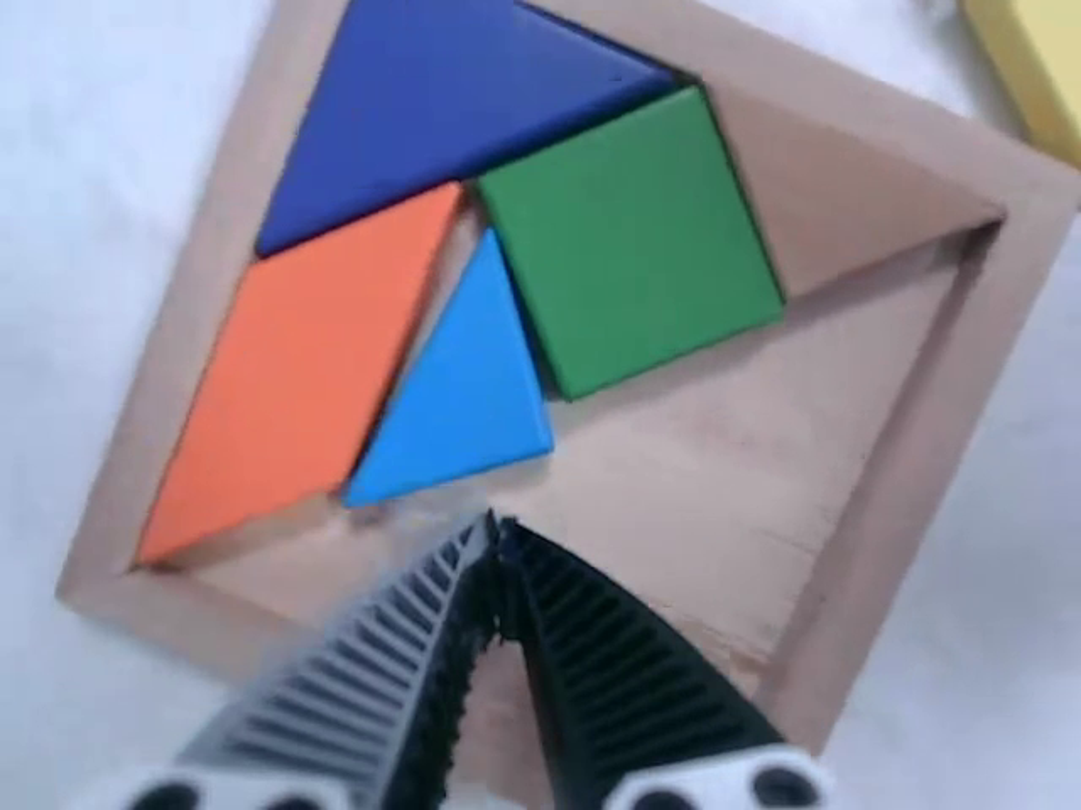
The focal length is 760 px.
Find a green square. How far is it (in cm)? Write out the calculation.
Position in the image: (625, 223)
Endpoints: (518, 288), (743, 199)
Span in the image = sqrt((743 - 518)**2 + (288 - 199)**2) = 242 px
Physical span ~ 4.0 cm
Depth = focal length * physical span / span in the image = 760 * 4.0 / 242 = 12.6 cm
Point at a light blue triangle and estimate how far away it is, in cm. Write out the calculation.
Position in the image: (467, 414)
Endpoints: (414, 364), (553, 441)
Span in the image = sqrt((553 - 414)**2 + (441 - 364)**2) = 159 px
Physical span ~ 2.7 cm
Depth = focal length * physical span / span in the image = 760 * 2.7 / 159 = 12.9 cm
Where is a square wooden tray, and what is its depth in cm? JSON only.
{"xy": [755, 485], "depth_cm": 13.2}
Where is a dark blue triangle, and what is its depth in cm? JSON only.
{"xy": [436, 91], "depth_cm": 12.7}
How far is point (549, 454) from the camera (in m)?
0.133
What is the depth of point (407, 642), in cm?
9.8
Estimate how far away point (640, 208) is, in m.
0.126
